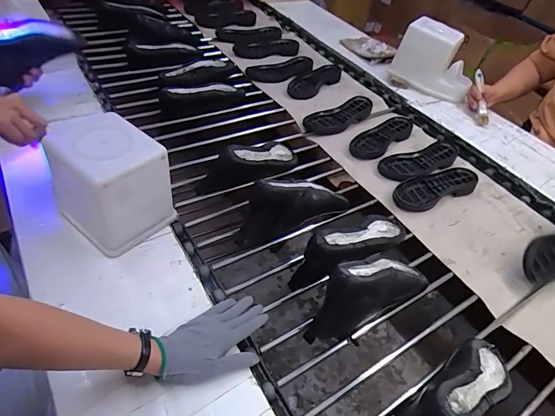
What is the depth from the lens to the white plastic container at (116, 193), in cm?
64.0
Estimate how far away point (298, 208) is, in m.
0.72
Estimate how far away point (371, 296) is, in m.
0.60
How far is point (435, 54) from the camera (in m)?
1.13
